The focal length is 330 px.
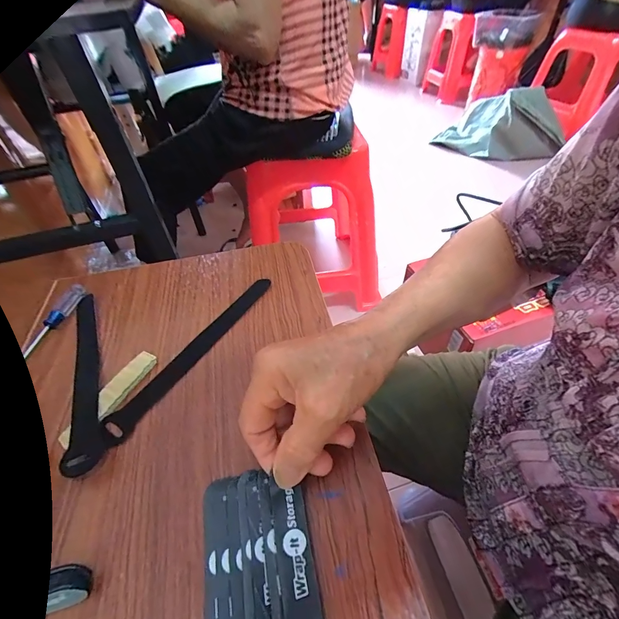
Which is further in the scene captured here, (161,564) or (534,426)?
(534,426)

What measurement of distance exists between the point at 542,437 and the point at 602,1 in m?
2.27

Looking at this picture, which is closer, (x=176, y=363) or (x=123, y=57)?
(x=176, y=363)

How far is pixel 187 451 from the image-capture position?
23.6 centimetres

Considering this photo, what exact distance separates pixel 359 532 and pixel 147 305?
0.28 m

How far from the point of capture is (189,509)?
0.21 meters

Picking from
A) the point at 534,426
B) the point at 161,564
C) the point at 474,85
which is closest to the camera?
the point at 161,564

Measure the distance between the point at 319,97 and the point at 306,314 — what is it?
1.687 feet

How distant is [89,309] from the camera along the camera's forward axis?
34.8cm

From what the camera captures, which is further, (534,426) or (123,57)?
(123,57)

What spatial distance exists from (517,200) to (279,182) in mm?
573

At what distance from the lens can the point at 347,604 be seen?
178mm

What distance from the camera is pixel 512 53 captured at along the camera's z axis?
1.87m

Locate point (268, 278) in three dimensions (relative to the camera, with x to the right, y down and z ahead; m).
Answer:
(-0.044, -0.033, 0.359)

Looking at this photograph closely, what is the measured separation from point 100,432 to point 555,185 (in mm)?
374

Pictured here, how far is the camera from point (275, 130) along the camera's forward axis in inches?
25.83

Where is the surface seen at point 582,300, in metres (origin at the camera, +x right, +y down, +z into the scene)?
(0.172, -0.006, 0.210)

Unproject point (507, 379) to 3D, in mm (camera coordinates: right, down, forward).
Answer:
(195, 69, 328)

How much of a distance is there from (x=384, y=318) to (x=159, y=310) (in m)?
0.24

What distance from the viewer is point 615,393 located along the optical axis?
0.584 feet

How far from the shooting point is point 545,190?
0.805ft

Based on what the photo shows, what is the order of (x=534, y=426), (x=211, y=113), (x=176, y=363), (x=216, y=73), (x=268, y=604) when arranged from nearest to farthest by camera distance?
(x=268, y=604) < (x=534, y=426) < (x=176, y=363) < (x=211, y=113) < (x=216, y=73)

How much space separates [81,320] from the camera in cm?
33.6
